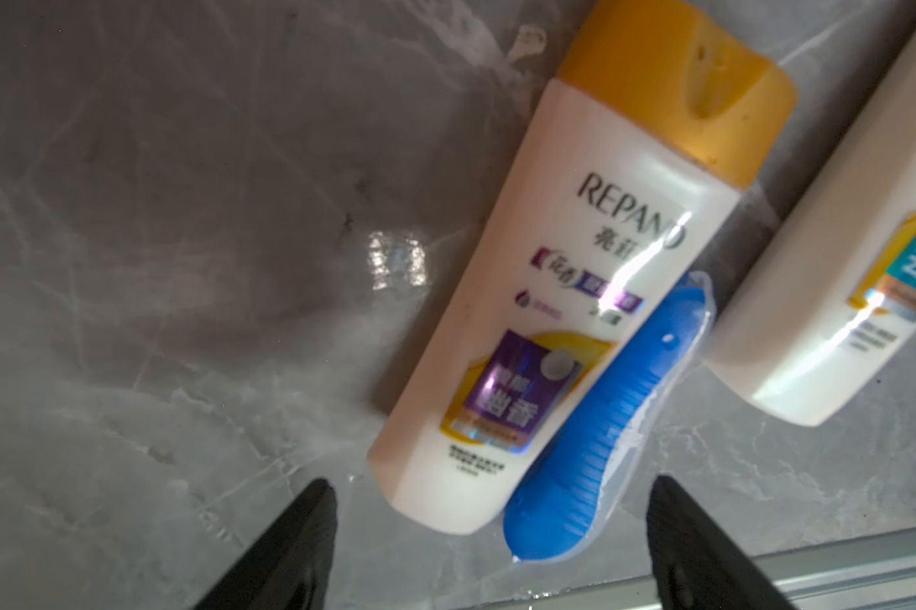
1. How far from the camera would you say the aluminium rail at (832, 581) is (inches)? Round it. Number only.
8
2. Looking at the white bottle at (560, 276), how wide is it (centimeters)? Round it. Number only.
4
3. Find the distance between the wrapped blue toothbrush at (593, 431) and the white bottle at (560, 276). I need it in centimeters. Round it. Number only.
6
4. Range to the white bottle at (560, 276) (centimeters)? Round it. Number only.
8
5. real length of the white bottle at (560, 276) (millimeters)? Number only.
117
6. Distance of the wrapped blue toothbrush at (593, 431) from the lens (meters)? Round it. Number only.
0.12
